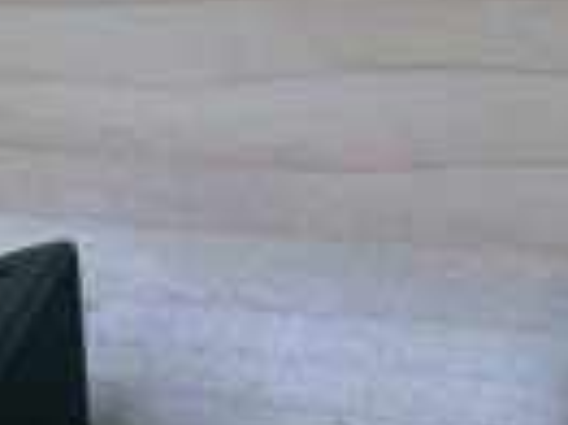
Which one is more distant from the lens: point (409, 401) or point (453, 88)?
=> point (453, 88)
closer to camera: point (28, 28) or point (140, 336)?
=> point (140, 336)
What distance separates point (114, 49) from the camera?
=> 13.5 centimeters
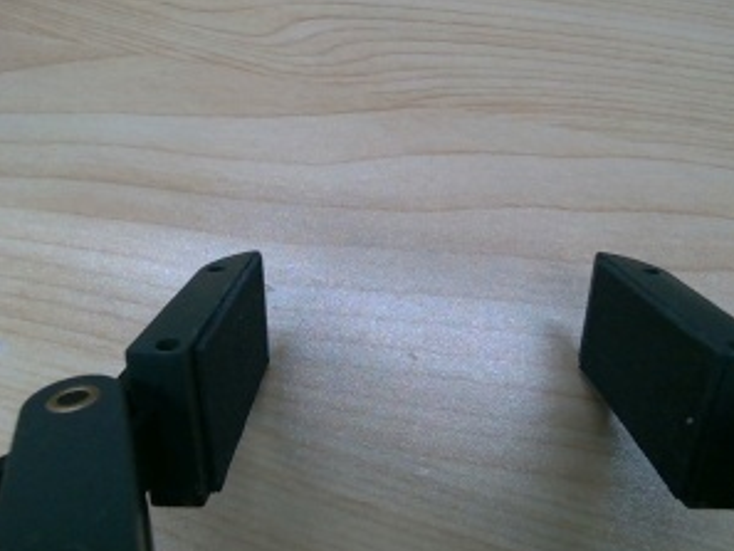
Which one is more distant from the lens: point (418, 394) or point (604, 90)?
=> point (604, 90)
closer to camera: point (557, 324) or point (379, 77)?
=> point (557, 324)
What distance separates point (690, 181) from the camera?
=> 12.5 centimeters
